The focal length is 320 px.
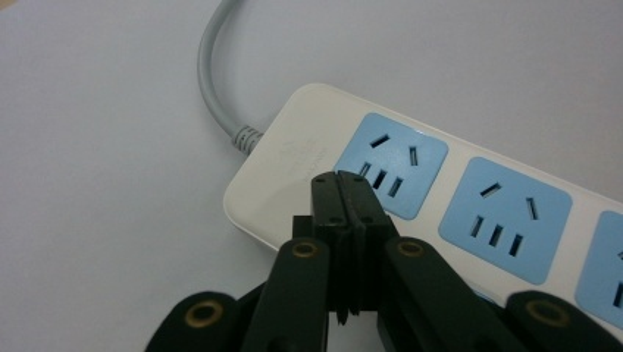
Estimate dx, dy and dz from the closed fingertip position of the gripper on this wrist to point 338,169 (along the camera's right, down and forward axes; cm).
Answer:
(0.0, -0.9, 0.8)

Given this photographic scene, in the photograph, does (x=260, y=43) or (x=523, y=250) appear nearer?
(x=523, y=250)

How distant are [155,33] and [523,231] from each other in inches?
9.00

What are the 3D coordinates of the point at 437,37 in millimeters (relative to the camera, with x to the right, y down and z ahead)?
(71, -77, 176)

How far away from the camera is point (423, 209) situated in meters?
0.111

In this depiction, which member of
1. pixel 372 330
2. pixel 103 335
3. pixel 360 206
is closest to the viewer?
pixel 360 206

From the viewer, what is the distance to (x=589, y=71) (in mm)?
156

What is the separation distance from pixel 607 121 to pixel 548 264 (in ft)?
0.306

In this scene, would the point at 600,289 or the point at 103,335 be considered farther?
the point at 103,335

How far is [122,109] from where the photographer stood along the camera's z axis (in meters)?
0.185

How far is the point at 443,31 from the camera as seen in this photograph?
17.7 centimetres

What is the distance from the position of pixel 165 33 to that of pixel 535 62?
217mm

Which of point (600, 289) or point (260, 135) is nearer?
point (600, 289)

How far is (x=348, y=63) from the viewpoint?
0.176 meters

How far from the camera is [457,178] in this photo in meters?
0.113

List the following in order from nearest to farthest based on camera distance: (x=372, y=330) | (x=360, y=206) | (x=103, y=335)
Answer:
1. (x=360, y=206)
2. (x=372, y=330)
3. (x=103, y=335)

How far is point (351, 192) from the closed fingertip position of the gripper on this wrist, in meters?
0.024

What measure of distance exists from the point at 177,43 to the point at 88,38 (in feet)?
0.219

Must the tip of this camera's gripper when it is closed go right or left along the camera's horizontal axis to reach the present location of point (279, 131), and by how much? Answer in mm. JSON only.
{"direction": "left", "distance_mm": 23}

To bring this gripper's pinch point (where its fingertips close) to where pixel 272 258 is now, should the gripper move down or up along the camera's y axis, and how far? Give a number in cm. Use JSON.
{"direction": "down", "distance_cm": 3.0}

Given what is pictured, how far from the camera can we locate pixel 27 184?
17.3cm

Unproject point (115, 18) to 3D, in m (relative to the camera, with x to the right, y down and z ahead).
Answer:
(-0.134, -0.108, 0.217)

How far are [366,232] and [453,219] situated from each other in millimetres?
49

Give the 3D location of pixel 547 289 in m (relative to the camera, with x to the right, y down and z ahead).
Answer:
(0.073, 0.035, 0.096)

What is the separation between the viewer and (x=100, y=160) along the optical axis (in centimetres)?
17.3

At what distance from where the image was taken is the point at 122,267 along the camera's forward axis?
0.148 meters

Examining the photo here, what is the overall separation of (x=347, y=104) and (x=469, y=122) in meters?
0.066
